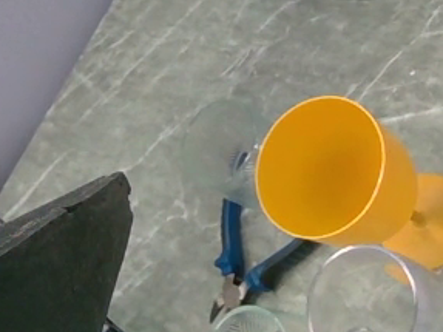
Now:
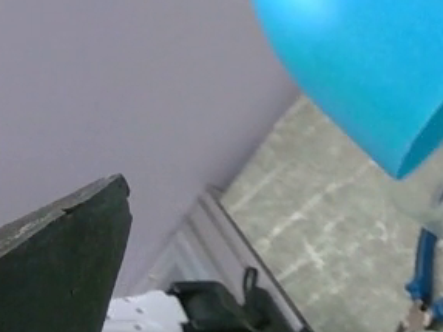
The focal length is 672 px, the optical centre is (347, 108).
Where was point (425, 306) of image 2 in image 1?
[238, 279]
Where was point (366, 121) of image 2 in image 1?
moved
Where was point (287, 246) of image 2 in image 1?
hidden
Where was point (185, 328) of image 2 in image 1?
out of view
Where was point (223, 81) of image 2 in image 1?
out of view
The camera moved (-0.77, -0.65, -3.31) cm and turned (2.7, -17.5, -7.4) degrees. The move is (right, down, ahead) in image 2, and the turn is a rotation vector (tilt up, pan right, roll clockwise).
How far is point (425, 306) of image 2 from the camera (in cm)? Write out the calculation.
Same point in image 1: (238, 279)
Lens distortion: small
With the camera's turn undone = (238, 279) rotated by (-2.7, 17.5, 7.4) degrees = (421, 310)
Disparity in x = 421 − 425 = -4 px, too small to triangulate
Depth by eye ≈ 59.0 cm
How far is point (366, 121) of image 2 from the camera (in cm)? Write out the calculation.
Same point in image 1: it moved, so can't triangulate
Depth by eye ≈ 22.1 cm
